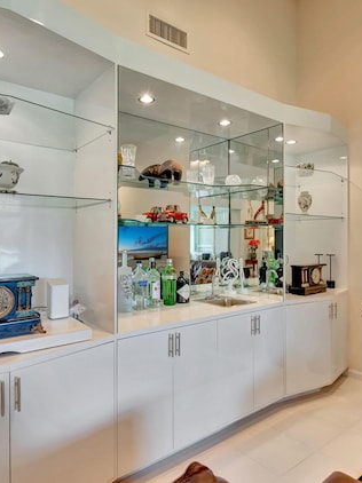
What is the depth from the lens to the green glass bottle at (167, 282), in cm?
255.5
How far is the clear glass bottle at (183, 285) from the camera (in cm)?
260.9
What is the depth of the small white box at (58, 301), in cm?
190.6
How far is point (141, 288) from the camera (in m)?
2.428
